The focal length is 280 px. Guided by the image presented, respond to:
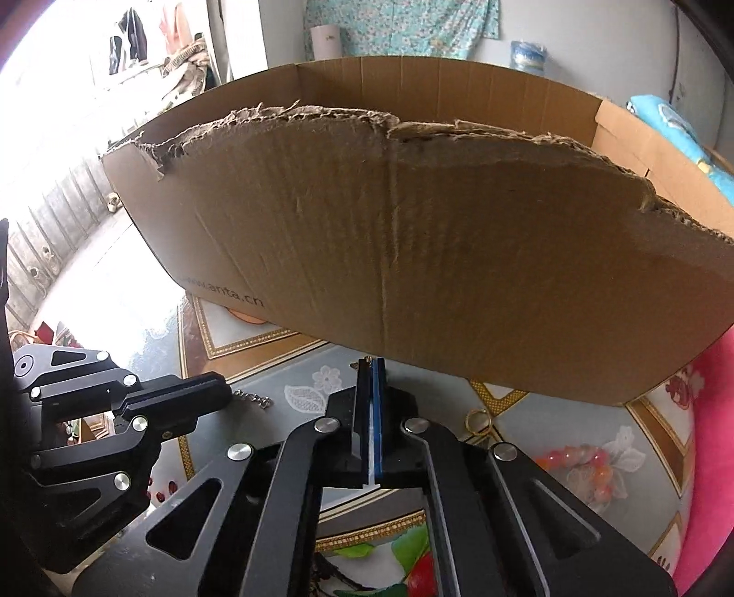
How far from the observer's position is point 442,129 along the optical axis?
0.144 feet

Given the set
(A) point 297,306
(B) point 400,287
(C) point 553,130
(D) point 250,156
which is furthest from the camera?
(C) point 553,130

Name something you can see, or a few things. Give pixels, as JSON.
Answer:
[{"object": "small gold charm", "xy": [355, 365]}]

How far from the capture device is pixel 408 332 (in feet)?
0.349

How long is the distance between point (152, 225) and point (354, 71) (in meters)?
0.222

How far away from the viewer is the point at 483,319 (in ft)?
0.279

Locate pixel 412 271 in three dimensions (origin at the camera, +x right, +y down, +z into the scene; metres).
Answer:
(0.010, -0.009, 0.078)

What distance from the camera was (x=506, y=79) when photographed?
164mm

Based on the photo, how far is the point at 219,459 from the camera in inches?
2.39

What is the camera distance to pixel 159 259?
13.9 centimetres

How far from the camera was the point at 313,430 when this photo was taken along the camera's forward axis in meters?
0.077

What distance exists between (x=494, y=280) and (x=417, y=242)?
23 millimetres

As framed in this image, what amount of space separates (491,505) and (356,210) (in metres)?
0.084

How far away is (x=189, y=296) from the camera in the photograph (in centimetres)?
16.6

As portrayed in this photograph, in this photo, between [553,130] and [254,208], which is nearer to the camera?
[254,208]

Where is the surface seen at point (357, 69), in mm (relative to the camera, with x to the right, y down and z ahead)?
(-17, -218, 198)

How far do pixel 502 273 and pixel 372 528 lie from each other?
0.106 meters
